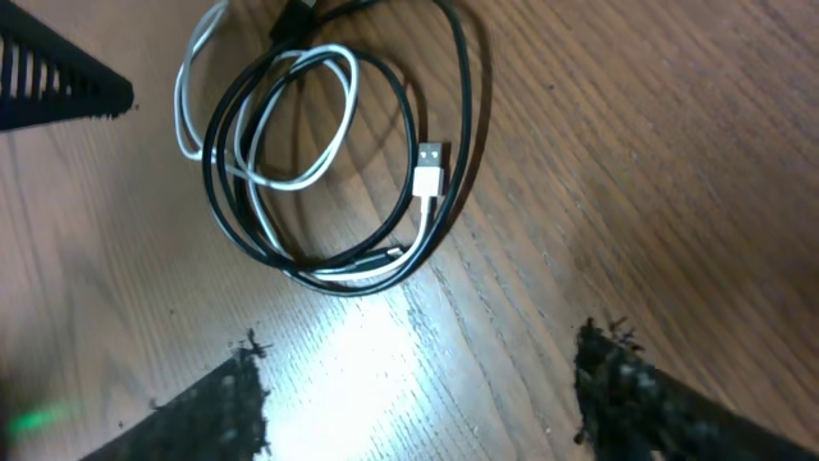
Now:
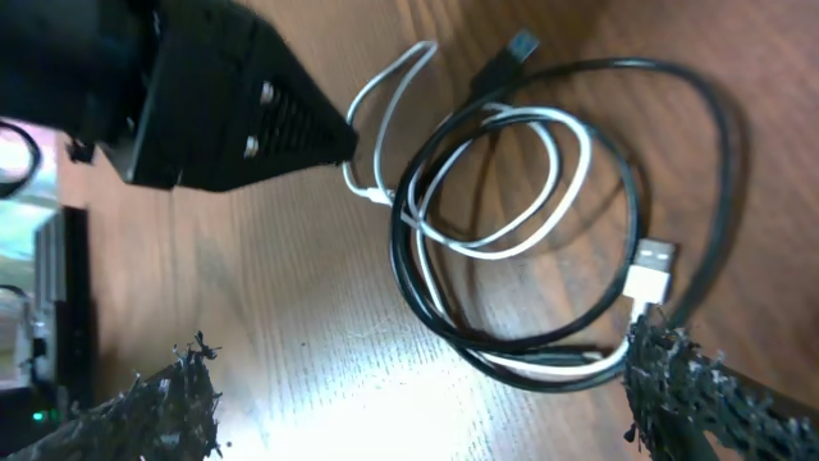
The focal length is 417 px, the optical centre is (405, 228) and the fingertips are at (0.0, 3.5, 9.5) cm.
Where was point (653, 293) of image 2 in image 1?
[433, 188]
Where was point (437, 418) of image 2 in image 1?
[291, 343]
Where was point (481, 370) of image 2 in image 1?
[318, 290]
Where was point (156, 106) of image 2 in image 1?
out of view
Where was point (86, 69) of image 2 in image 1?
out of view
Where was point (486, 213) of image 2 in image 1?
[303, 151]
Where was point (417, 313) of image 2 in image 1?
[252, 254]
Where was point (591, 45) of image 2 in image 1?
out of view
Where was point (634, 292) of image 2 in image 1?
[420, 191]
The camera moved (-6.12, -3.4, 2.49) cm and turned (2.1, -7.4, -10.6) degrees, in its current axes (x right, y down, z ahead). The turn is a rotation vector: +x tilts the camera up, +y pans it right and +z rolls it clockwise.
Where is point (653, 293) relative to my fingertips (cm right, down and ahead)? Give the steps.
Match in image 1: (433, 188)
Lens distortion: small
With the camera's turn undone = (433, 188) rotated by (-2.1, 7.4, 10.6) degrees = (493, 214)
Disparity in x = 493 − 653 = -160 px
Pixels from centre = 493 − 405 = 88 px
Depth = (focal length × move right − pixels from centre × move ahead) / disparity = (417 × (-6.12) − 88 × 2.49) / (-160) = (-2552.04 − 219.12) / (-160) = -2771.16 / (-160) = 17.3 cm
Right of the camera = (x − centre x) × depth / focal length = (653 − 405) × 17.3 / 417 = 10.3 cm
Down from the camera = (y − centre y) × depth / focal length = (293 − 228) × 17.3 / 417 = 2.7 cm
From the fingertips = (right, down, depth) − fingertips = (10.3, 2.7, 17.3) − (0.0, 3.5, 9.5) = (10.3, -0.8, 7.8) cm
Between the fingers? no
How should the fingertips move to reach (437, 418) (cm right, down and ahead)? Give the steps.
Match in image 1: (291, 343)
Lens distortion: small
With the camera's turn undone = (291, 343) rotated by (-2.1, 7.4, 10.6) degrees = (326, 338)
Disparity in x = 326 − 437 = -111 px
Pixels from centre = 326 − 405 = -79 px
Depth = (focal length × move right − pixels from centre × move ahead) / disparity = (417 × (-6.12) − (-79) × 2.49) / (-111) = (-2552.04 − (-196.71)) / (-111) = -2355.33 / (-111) = 21.2 cm
Right of the camera = (x − centre x) × depth / focal length = (437 − 405) × 21.2 / 417 = 1.6 cm
Down from the camera = (y − centre y) × depth / focal length = (418 − 228) × 21.2 / 417 = 9.7 cm
From the fingertips = (right, down, depth) − fingertips = (1.6, 9.7, 21.2) − (0.0, 3.5, 9.5) = (1.6, 6.2, 11.7) cm
Between the fingers? no
